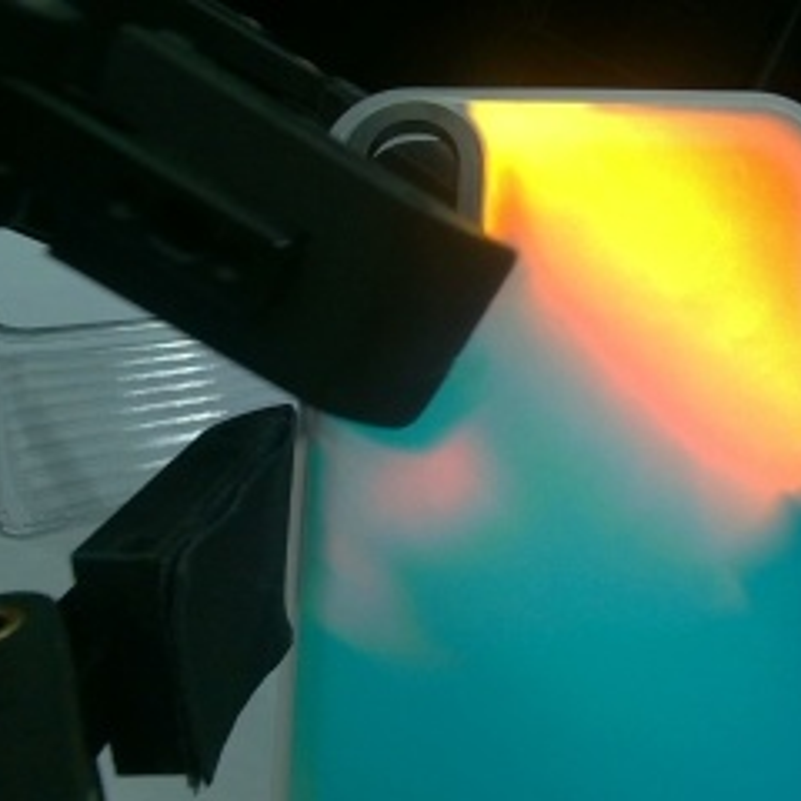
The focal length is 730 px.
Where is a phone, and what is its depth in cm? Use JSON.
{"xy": [582, 609], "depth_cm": 8.5}
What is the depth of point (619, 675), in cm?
8.4
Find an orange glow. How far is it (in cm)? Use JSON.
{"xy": [669, 235], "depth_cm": 8.8}
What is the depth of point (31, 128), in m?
0.061
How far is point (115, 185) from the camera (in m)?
0.064
